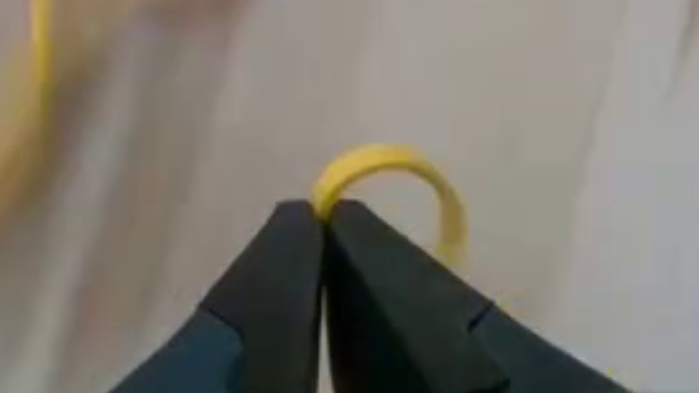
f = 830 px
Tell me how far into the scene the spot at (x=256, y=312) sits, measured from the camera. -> 0.074 m
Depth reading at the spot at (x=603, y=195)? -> 0.171 m
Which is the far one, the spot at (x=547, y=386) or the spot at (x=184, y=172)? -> the spot at (x=184, y=172)
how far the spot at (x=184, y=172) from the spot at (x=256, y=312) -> 0.061 m
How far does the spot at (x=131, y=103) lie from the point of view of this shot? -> 0.125 m
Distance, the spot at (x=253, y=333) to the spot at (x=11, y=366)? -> 0.069 m
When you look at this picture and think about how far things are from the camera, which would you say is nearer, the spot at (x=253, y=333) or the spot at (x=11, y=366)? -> the spot at (x=253, y=333)
